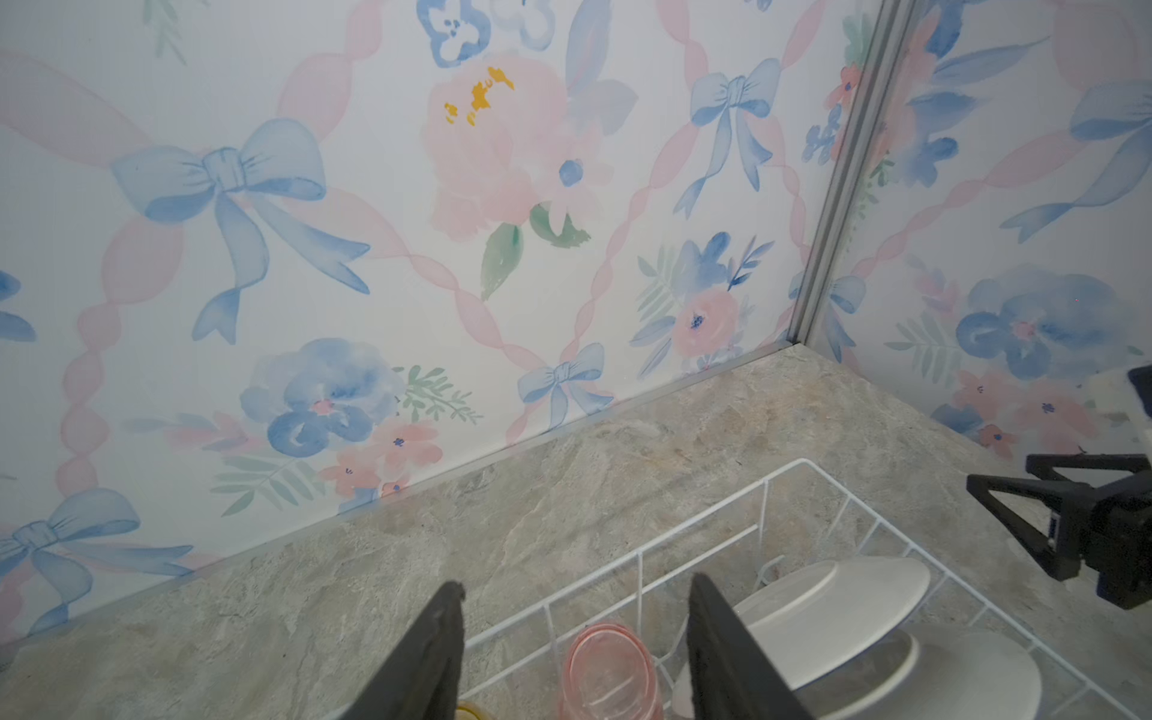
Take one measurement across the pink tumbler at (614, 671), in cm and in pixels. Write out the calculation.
Real span ≈ 6.2 cm
Edge pixels: (563, 671), (657, 671)
Apparent span = 657 - 563 = 94 px
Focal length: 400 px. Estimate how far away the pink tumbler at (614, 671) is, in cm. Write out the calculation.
Distance from the camera = focal length · real span / apparent span = 400 · 6.2 / 94 = 26.4 cm
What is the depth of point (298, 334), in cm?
41.7
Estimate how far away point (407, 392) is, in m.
0.499
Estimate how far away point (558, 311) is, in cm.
54.9
